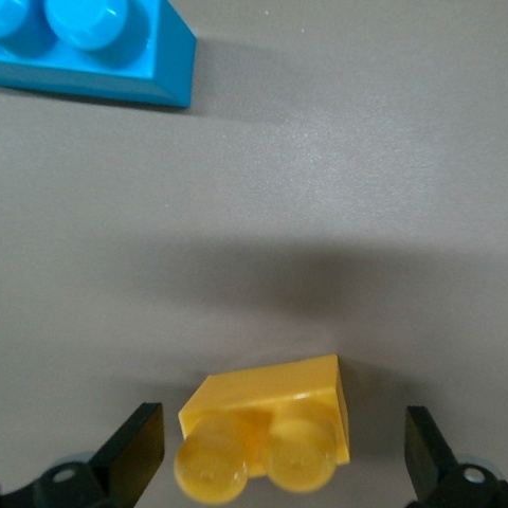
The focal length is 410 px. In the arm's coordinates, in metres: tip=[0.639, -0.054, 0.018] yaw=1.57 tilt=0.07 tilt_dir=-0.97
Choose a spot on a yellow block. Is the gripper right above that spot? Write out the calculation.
Yellow block: pixel (272, 420)
Spot straight below the gripper: (286, 413)
Error right in the image ≈ -0.004 m
Error up in the image ≈ 0.002 m
Image right, in the arm's axes = (cos(yaw), sin(yaw)) = (cos(1.57), sin(1.57)) = (0.001, 1.000)
Image up, in the arm's axes = (-sin(yaw), cos(yaw)) = (-1.000, 0.001)
Move = error right · image right + error up · image up = -0.004 · (0.001, 1.000) + 0.002 · (-1.000, 0.001) = (-0.002, -0.004) m
Target = tip + move = (0.639, -0.054) + (-0.002, -0.004) = (0.637, -0.058) m
Length of the move = √((-0.002)² + (-0.004)²) = 0.004 m
Lined up (within 0.02 m)? 0.004 < 0.02, so yes
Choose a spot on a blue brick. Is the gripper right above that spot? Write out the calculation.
Blue brick: pixel (56, 47)
Spot straight below the gripper: (286, 413)
Error right in the image ≈ -0.076 m
Error up in the image ≈ 0.139 m
Image right, in the arm's axes = (cos(yaw), sin(yaw)) = (cos(1.57), sin(1.57)) = (0.001, 1.000)
Image up, in the arm's axes = (-sin(yaw), cos(yaw)) = (-1.000, 0.001)
Move = error right · image right + error up · image up = -0.076 · (0.001, 1.000) + 0.139 · (-1.000, 0.001) = (-0.139, -0.076) m
Target = tip + move = (0.639, -0.054) + (-0.139, -0.076) = (0.500, -0.130) m
Length of the move = √((-0.139)² + (-0.076)²) = 0.158 m
Lined up (within 0.02 m)? 0.158 ≥ 0.02, so no
